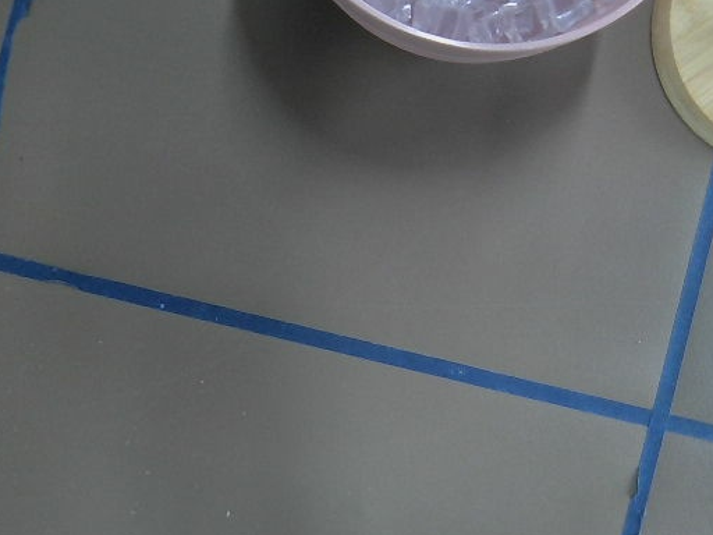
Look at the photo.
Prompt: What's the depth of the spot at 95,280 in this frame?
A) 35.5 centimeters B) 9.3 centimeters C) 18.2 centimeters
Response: A

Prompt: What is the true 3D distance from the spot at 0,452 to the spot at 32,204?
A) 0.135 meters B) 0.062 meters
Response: A

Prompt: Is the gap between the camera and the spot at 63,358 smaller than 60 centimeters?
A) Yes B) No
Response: A

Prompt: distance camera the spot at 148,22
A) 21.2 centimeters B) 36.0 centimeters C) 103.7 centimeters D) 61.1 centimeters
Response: B

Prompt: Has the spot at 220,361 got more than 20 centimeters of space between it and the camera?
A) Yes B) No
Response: A

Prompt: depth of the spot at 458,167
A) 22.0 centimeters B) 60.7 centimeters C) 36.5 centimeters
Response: C

